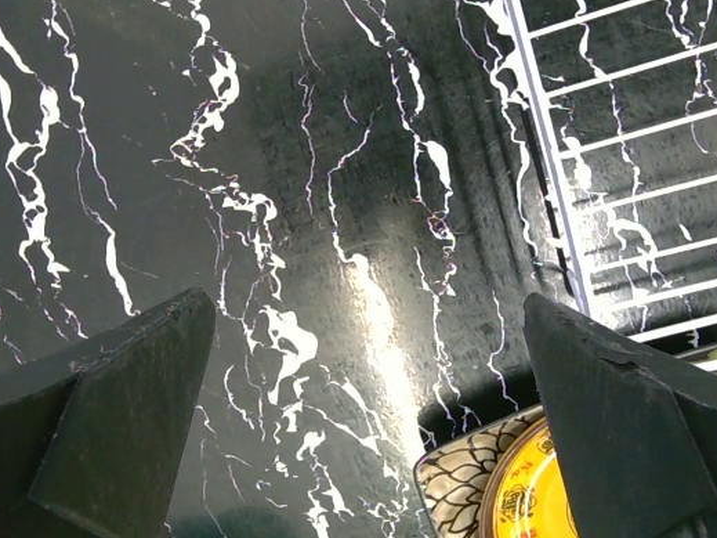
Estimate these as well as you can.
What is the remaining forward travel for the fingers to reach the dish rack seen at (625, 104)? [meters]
~0.146 meters

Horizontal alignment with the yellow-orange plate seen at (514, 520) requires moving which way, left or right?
right

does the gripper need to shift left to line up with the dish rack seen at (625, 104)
no

